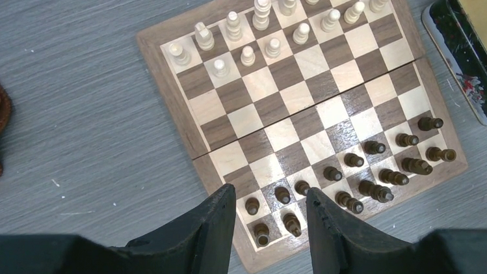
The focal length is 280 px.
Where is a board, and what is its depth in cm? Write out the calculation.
Pixel: (273, 120)
Edge pixels: (190, 155), (422, 48)
Span in pixels = √((422 - 190)² + (155 - 48)²) = 255 px
Real span ≈ 28.5 cm
Depth = focal length × real span / span in pixels = 280 × 28.5 / 255 = 31.3 cm
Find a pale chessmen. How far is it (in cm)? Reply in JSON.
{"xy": [302, 30], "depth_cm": 27.8}
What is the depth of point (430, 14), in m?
0.33
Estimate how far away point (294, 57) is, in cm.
30.3
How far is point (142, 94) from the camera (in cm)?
31.5
